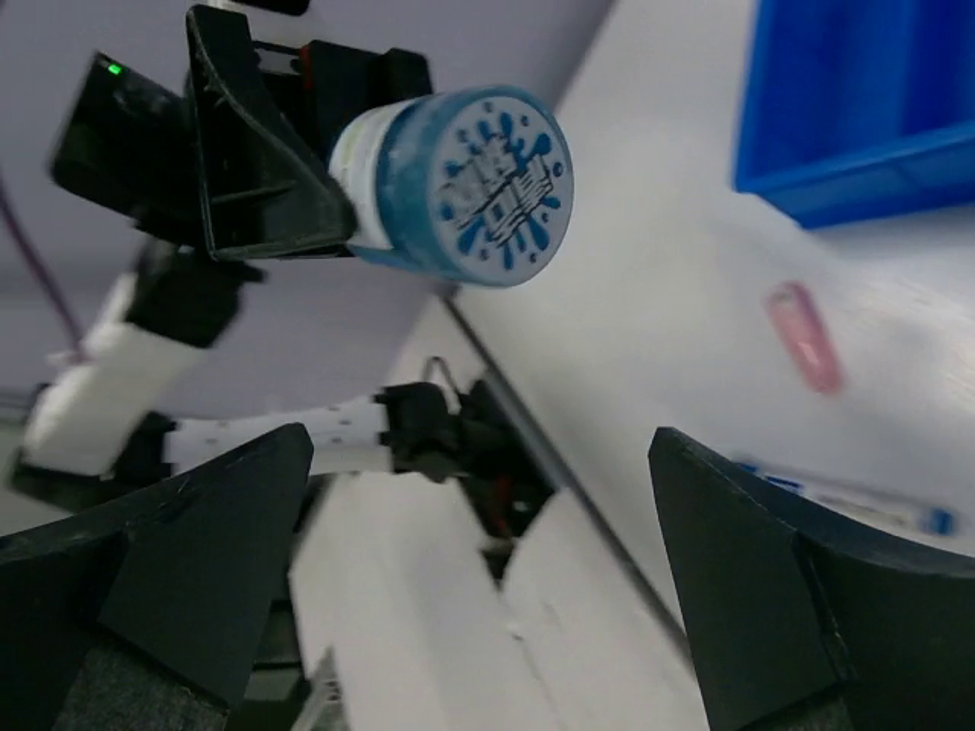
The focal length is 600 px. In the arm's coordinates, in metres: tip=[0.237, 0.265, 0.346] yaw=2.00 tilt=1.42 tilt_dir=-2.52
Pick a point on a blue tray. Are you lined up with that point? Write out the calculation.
Blue tray: at (858, 118)
Where the gripper would land if lowered straight down: (956, 553)
Offset right in the image ≈ 0.030 m (as if seen from straight overhead; perspective puts the point's pixel left of the landing spot)
Offset up in the image ≈ 0.295 m
Image right, in the arm's axes = (cos(yaw), sin(yaw)) = (cos(2.00), sin(2.00)) = (-0.416, 0.909)
Image up, in the arm's axes = (-sin(yaw), cos(yaw)) = (-0.909, -0.416)
Move = offset right · image right + offset up · image up = 0.030 · (-0.416, 0.909) + 0.295 · (-0.909, -0.416) = (-0.281, -0.095) m
New position = tip + move = (0.237, 0.265) + (-0.281, -0.095) = (-0.044, 0.170) m
Length of the move = √((-0.281)² + (-0.095)²) = 0.297 m
Lined up (within 0.02 m)? 0.297 ≥ 0.02, so no
